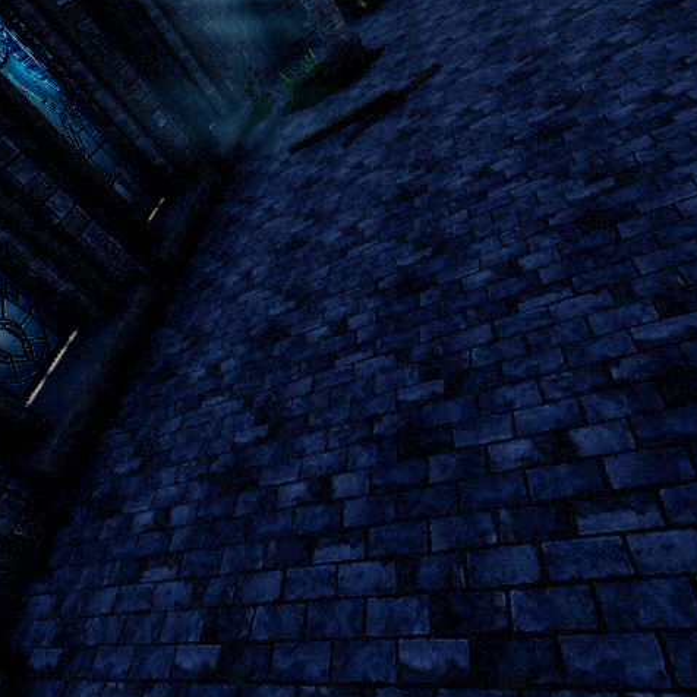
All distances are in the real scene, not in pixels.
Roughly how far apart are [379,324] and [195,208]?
14.6ft

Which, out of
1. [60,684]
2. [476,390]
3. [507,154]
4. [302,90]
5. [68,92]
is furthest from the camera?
[302,90]

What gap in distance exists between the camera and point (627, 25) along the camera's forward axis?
16.1 ft

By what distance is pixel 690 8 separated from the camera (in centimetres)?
451

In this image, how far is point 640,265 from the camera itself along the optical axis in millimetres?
3017

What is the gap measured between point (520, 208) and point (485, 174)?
2.55 ft

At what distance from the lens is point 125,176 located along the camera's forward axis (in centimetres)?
691

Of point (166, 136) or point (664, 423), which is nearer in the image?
point (664, 423)

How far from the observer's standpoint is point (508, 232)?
3839mm

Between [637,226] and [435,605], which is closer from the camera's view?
[435,605]

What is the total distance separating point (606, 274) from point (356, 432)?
78.3 inches

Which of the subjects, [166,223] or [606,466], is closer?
[606,466]

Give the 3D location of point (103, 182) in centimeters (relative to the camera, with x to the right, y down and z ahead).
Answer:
(-308, -210, 567)

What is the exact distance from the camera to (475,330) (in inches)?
133

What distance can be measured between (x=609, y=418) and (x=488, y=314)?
3.69 ft

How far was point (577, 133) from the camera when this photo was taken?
418 centimetres

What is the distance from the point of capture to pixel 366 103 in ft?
23.0

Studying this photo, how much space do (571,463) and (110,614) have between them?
3304 mm

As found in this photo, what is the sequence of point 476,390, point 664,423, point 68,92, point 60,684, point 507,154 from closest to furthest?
point 664,423 < point 476,390 < point 60,684 < point 507,154 < point 68,92

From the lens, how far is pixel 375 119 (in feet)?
22.3

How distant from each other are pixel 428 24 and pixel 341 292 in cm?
719

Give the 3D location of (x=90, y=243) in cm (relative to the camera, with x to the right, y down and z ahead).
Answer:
(-313, -128, 551)

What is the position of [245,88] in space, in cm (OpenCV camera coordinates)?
(-241, -607, 1040)
